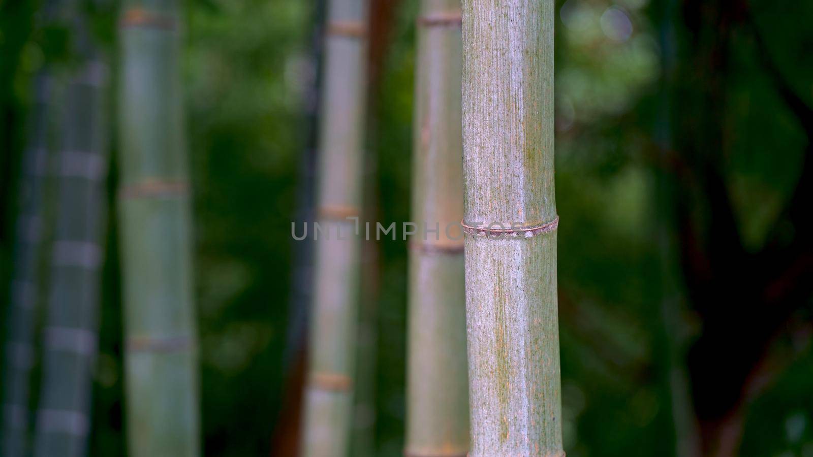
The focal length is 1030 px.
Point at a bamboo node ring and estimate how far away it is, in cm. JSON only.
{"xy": [510, 231], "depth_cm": 108.7}
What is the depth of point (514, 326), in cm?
110.4
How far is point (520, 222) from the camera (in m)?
1.09
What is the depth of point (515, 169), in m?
1.08
